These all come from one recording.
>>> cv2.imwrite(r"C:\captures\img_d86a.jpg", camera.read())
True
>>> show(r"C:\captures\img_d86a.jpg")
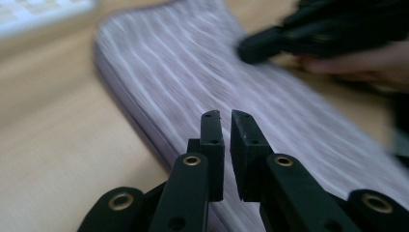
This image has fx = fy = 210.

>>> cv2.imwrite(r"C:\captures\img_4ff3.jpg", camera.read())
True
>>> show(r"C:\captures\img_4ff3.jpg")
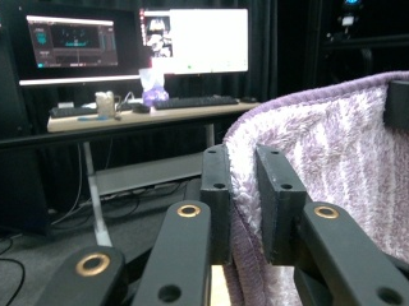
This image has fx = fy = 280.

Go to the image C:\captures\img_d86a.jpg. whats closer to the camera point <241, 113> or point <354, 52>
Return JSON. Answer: {"answer": "point <241, 113>"}
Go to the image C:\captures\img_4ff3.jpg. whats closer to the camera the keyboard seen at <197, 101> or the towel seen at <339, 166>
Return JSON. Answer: {"answer": "towel"}
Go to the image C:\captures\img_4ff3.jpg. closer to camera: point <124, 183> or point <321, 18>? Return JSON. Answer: {"answer": "point <321, 18>"}
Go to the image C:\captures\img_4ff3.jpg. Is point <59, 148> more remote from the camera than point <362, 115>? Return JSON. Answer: {"answer": true}
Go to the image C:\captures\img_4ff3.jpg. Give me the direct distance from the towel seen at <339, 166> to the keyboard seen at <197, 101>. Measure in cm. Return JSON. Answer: {"answer_cm": 139.5}
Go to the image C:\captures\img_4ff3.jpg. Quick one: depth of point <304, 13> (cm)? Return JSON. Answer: {"answer_cm": 129.5}
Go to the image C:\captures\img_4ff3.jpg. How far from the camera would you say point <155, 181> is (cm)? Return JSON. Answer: {"answer_cm": 177.0}
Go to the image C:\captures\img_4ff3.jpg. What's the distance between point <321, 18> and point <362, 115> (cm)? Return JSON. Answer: {"answer_cm": 134.5}
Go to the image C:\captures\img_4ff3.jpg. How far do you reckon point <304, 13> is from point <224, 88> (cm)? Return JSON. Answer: {"answer_cm": 101.3}
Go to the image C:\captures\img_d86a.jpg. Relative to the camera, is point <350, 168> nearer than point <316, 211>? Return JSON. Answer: {"answer": false}
